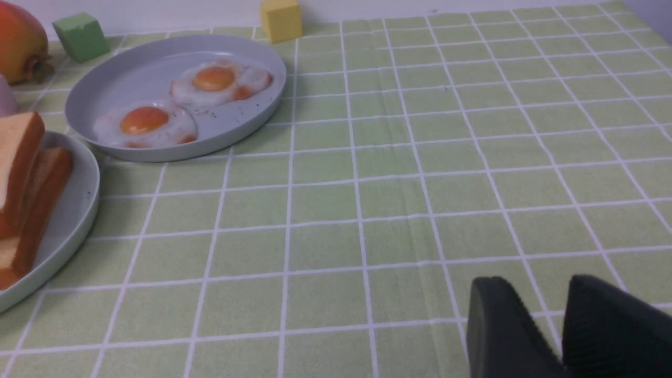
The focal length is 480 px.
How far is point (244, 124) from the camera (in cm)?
37.0
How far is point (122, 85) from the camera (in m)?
0.449
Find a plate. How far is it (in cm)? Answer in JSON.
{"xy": [132, 79], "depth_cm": 45.7}
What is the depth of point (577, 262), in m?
0.285
